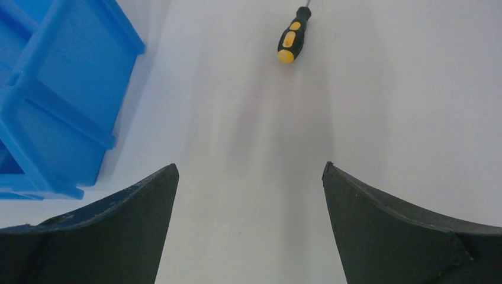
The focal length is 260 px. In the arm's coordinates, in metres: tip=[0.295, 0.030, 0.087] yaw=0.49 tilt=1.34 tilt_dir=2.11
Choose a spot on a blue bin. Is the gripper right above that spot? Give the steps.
Blue bin: pixel (72, 45)
Where the gripper would land: (266, 199)
Offset right in the image ~ -0.157 m
Offset up in the image ~ 0.121 m
Image right, in the arm's axes = (cos(yaw), sin(yaw)) = (cos(0.49), sin(0.49)) = (0.882, 0.471)
Image up, in the arm's axes = (-sin(yaw), cos(yaw)) = (-0.471, 0.882)
Move = offset right * image right + offset up * image up = -0.157 * (0.882, 0.471) + 0.121 * (-0.471, 0.882) = (-0.195, 0.033) m
Goal = tip + move = (0.295, 0.030) + (-0.195, 0.033) = (0.100, 0.063) m
Distance to move = sqrt((-0.195)**2 + 0.033**2) = 0.198 m
Lined up (within 0.02 m)? 0.198 >= 0.02, so no
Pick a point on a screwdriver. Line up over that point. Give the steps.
Screwdriver: pixel (290, 47)
Where the gripper would land: (266, 199)
Offset right in the image ~ 0.030 m
Offset up in the image ~ 0.150 m
Image right, in the arm's axes = (cos(yaw), sin(yaw)) = (cos(0.49), sin(0.49)) = (0.882, 0.471)
Image up, in the arm's axes = (-sin(yaw), cos(yaw)) = (-0.471, 0.882)
Move = offset right * image right + offset up * image up = 0.030 * (0.882, 0.471) + 0.150 * (-0.471, 0.882) = (-0.044, 0.146) m
Goal = tip + move = (0.295, 0.030) + (-0.044, 0.146) = (0.251, 0.176) m
Distance to move = sqrt((-0.044)**2 + 0.146**2) = 0.152 m
Lined up to begin with (within 0.02 m)? 0.152 >= 0.02, so no
